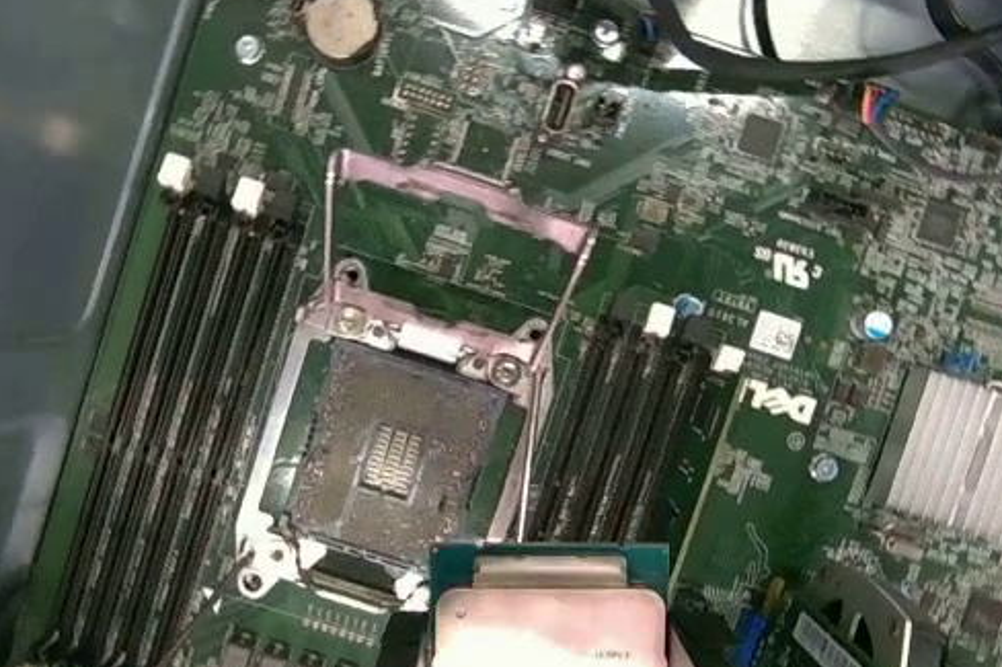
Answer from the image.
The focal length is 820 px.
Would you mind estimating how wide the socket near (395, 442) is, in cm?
5 cm
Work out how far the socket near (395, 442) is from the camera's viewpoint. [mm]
233 mm
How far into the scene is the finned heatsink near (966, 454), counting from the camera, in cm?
23 cm
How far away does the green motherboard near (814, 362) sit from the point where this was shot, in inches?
9 in
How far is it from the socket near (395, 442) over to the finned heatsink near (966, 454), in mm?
162 mm
